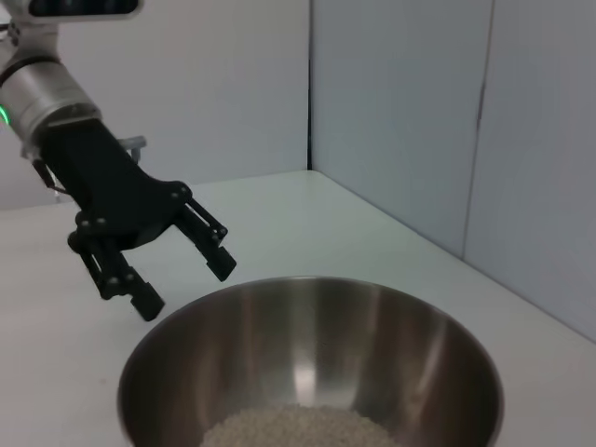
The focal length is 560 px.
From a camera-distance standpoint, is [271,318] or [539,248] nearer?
[271,318]

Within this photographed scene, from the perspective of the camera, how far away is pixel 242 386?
41.8cm

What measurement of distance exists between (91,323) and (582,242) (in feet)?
1.503

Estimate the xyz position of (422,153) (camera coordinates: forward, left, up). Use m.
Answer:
(0.697, -0.146, 0.089)

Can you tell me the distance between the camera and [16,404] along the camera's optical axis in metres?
0.434

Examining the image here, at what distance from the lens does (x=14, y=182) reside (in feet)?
2.608

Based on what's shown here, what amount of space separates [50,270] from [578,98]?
56.2 centimetres

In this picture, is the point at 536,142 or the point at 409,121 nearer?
the point at 536,142

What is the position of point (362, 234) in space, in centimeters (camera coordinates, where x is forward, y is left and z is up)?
(73.9, -7.7, -1.2)

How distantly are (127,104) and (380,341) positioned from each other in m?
0.567

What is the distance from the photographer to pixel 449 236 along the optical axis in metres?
0.681

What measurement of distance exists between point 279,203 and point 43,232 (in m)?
0.320

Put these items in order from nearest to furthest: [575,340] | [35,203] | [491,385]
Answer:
[491,385], [575,340], [35,203]

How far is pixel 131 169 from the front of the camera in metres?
0.400

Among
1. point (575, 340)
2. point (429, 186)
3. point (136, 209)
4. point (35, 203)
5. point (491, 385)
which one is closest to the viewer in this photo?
point (491, 385)

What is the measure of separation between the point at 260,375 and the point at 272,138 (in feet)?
1.867

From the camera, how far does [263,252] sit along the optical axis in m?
0.683

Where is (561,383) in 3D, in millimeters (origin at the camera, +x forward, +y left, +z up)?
(466, -210, -130)

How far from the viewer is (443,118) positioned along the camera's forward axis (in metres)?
0.648

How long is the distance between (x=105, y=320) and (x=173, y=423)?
0.694 ft

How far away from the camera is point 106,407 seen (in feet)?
1.423

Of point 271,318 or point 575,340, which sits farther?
point 575,340

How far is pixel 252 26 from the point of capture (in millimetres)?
848
